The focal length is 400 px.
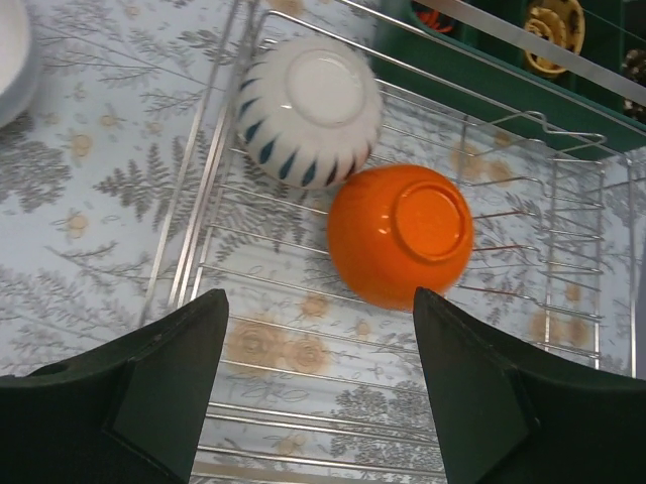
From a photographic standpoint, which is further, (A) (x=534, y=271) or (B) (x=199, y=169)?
(A) (x=534, y=271)

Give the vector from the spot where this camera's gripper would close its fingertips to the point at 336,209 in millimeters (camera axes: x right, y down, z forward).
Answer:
(11, -46, 140)

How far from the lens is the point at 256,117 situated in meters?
0.26

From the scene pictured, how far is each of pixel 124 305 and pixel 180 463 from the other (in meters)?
0.20

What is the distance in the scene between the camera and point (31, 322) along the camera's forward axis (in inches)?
10.10

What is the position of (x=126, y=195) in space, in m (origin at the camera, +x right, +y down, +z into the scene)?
(-0.143, -0.037, 0.287)

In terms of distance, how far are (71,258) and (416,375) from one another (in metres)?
0.28

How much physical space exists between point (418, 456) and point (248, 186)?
0.26 meters

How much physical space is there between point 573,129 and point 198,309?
39.1cm

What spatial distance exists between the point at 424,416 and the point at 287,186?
22.3cm

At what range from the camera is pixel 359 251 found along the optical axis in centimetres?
26.9

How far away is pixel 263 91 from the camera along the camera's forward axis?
0.26 m

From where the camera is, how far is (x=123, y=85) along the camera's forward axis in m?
0.30

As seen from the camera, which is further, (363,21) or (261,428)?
(363,21)

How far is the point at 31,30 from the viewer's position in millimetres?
228

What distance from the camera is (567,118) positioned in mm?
355

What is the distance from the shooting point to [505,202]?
0.39m

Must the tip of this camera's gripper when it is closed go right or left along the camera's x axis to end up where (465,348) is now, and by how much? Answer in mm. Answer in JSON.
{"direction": "right", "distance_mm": 36}

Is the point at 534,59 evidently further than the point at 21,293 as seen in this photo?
Yes

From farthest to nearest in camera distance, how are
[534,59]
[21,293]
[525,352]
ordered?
[534,59] → [21,293] → [525,352]

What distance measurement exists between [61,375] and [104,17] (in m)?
0.33

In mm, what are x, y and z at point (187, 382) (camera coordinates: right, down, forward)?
(-37, 37, 106)

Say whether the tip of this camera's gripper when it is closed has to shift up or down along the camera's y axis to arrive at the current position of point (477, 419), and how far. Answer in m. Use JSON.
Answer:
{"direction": "down", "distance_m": 0.020}

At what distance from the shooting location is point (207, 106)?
1.041 ft

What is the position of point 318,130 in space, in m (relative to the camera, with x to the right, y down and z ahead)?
(-0.003, -0.076, 0.260)

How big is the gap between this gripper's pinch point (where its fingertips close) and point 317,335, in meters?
0.17

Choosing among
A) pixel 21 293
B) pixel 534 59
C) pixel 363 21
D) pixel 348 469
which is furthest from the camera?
pixel 363 21
